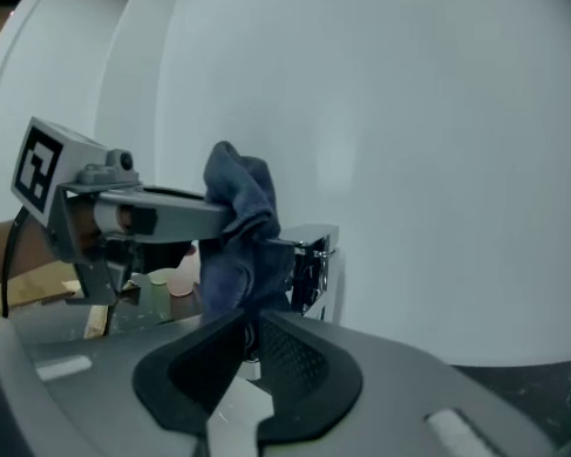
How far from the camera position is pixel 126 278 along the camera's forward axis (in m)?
0.111

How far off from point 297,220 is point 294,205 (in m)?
0.023

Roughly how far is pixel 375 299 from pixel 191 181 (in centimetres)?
42.8

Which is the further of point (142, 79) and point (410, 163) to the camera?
point (142, 79)

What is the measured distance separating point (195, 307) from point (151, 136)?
0.546 m

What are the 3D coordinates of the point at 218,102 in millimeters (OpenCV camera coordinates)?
(-131, -267, 306)

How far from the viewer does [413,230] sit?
0.196 metres

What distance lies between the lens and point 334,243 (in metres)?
0.181

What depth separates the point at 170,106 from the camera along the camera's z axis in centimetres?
38.9

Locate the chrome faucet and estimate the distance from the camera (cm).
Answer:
(315,264), 16.3 cm

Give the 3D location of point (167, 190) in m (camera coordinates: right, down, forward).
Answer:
(-0.115, -0.038, 0.146)

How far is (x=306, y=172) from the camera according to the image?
0.249 metres

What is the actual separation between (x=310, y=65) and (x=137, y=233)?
0.317 meters

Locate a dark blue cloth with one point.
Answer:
(233, 257)

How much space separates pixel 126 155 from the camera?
0.113m

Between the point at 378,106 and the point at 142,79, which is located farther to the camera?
the point at 142,79

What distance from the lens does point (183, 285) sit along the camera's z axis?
13.39 inches

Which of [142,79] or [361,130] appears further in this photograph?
[142,79]

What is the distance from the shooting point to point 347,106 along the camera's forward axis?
0.208 metres
